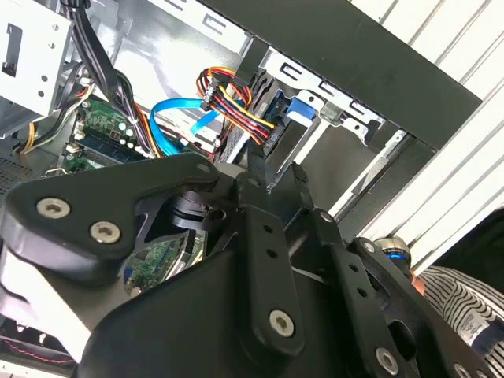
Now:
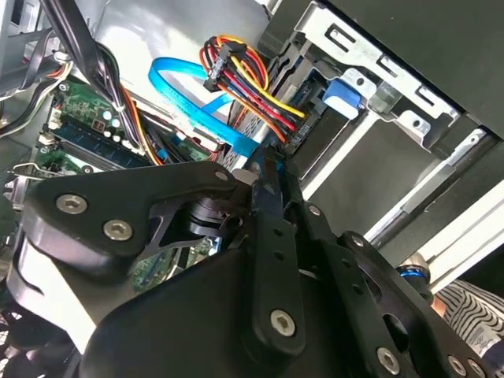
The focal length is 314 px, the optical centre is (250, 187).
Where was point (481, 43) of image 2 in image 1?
[388, 72]
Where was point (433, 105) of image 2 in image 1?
[363, 114]
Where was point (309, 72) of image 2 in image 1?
[276, 92]
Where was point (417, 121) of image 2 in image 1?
[357, 126]
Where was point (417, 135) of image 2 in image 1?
[359, 136]
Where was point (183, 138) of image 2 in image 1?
[185, 143]
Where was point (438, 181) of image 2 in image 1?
[376, 169]
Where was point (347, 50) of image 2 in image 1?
[297, 79]
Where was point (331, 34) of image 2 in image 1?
[284, 69]
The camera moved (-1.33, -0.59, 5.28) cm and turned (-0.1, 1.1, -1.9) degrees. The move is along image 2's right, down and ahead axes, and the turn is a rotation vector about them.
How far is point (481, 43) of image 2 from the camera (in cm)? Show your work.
In image 1: (388, 72)
Lens distortion: small
Corrected for the turn = (388, 72) rotated by (0.1, -1.1, 1.9) degrees = (385, 77)
Disparity in x = 385 - 481 = -96 px
Pixels from centre = 385 - 250 = 135 px
Depth = (focal length * move right - pixels from centre * move ahead) / disparity = (314 * (-1.33) - 135 * 5.28) / (-96) = (-417.62 - 712.8) / (-96) = -1130.42 / (-96) = 11.8 cm
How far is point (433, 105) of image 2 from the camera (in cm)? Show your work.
In image 1: (363, 114)
Lens distortion: small
Corrected for the turn = (363, 114) rotated by (0.1, -1.1, 1.9) degrees = (359, 118)
Disparity in x = 359 - 433 = -74 px
Pixels from centre = 359 - 250 = 109 px
Depth = (focal length * move right - pixels from centre * move ahead) / disparity = (314 * (-1.33) - 109 * 5.28) / (-74) = (-417.62 - 575.52) / (-74) = -993.14 / (-74) = 13.4 cm
